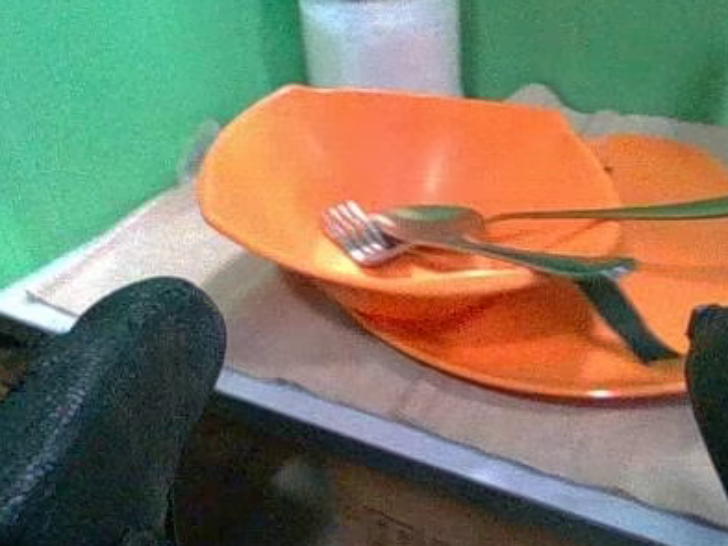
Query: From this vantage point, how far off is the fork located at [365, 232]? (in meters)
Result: Approximately 0.370 m
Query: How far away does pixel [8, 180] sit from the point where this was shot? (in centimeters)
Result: Approximately 38.5 cm
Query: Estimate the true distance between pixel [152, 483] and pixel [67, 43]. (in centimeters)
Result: Approximately 36.7 cm
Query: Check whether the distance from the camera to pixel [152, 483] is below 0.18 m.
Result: Yes
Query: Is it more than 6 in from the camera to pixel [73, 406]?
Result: No
